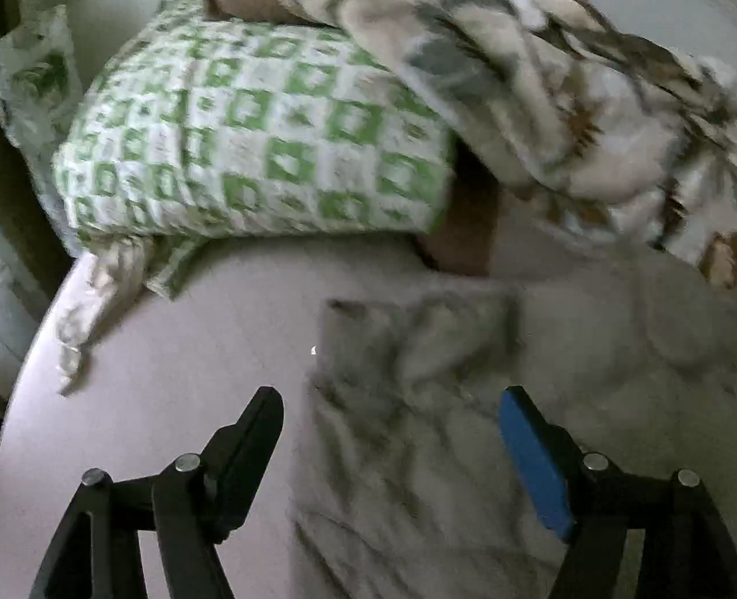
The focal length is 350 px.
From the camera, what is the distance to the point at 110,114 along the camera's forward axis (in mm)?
284

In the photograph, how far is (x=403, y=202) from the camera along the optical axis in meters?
0.283

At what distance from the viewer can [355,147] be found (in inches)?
10.21

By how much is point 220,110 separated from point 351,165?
13.1 cm

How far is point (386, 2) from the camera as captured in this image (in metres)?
0.235

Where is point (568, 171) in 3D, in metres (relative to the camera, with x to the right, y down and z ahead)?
(0.203, -0.133, 0.308)

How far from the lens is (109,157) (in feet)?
0.944

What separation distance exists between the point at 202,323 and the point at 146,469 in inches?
6.44

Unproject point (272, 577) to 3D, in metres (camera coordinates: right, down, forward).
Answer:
(-0.078, 0.214, 0.207)

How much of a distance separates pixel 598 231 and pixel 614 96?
184mm

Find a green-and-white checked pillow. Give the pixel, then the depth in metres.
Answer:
(252, 134), 0.263 metres

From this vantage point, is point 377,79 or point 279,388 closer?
point 377,79

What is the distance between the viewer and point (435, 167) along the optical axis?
0.265 metres

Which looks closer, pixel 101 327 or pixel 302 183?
pixel 302 183

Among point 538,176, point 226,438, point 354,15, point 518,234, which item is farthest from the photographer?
point 518,234

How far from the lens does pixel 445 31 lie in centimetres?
24.3

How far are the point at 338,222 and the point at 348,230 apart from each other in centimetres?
1.7

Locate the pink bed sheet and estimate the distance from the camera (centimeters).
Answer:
(171, 364), 32.2 centimeters

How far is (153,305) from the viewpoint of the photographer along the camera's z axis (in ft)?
1.193

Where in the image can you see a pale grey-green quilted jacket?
(424, 508)
